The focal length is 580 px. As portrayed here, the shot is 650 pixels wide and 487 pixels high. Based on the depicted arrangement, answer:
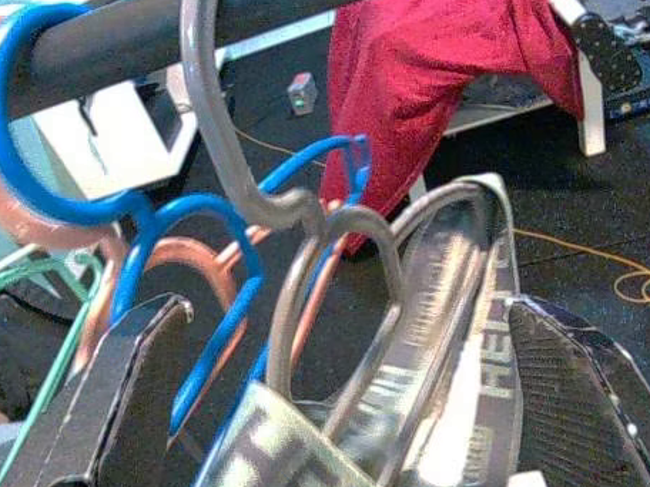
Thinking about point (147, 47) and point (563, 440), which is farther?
point (147, 47)

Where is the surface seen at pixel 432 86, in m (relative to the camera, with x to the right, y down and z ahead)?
(0.192, -0.284, 1.043)

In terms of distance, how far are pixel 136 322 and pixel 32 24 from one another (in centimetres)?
8.0

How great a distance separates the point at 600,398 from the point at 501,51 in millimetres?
1031

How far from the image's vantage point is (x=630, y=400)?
78 mm

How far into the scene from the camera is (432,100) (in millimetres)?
1052

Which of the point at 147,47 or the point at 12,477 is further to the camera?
the point at 147,47

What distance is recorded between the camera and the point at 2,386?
96.0cm

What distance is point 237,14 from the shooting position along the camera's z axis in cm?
12.2

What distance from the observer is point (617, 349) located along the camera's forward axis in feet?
0.30

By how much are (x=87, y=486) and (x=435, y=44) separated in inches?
42.29

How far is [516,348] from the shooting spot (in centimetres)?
10.7

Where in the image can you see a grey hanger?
(200, 61)

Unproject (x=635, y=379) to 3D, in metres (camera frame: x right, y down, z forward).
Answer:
(0.044, 0.019, 0.083)

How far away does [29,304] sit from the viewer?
1.01 metres

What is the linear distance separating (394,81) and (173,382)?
40.65 inches

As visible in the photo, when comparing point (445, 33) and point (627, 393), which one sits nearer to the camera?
point (627, 393)

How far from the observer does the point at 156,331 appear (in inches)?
3.53
